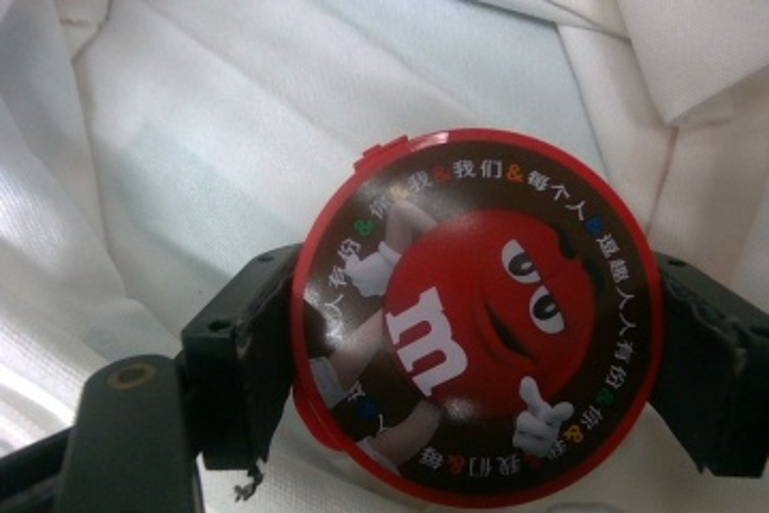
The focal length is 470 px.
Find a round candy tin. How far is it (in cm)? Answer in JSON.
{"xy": [477, 298], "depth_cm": 8.3}
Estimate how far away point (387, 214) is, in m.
0.08
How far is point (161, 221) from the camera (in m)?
0.15
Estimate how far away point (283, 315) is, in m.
0.08
